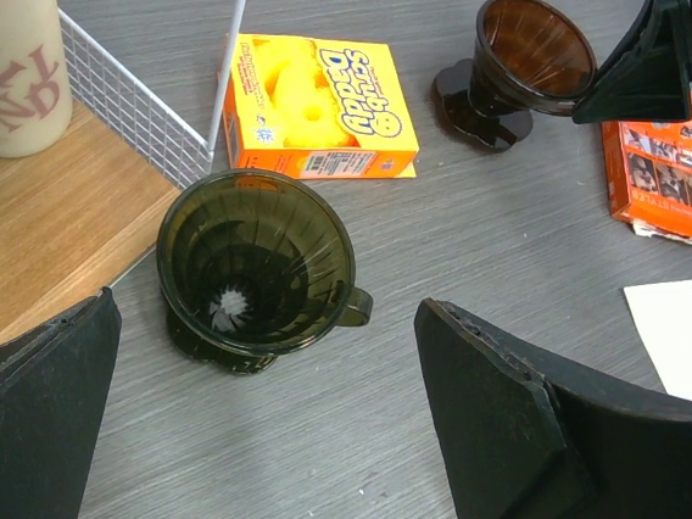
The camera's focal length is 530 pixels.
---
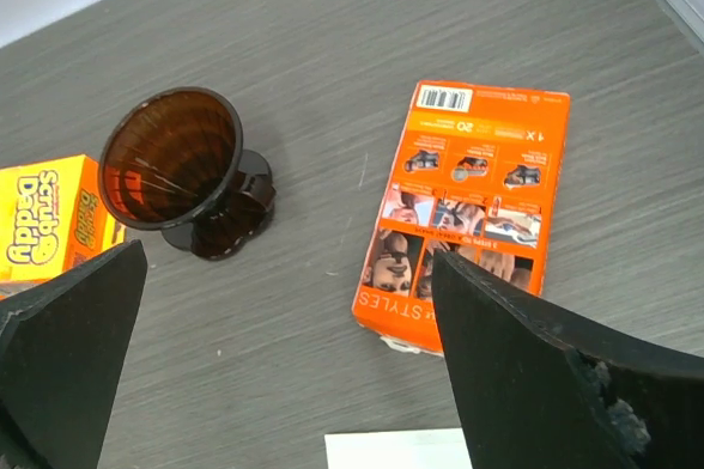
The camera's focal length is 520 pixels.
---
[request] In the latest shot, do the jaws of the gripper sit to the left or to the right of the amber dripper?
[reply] Right
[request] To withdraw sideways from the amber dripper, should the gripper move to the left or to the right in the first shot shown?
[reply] Left
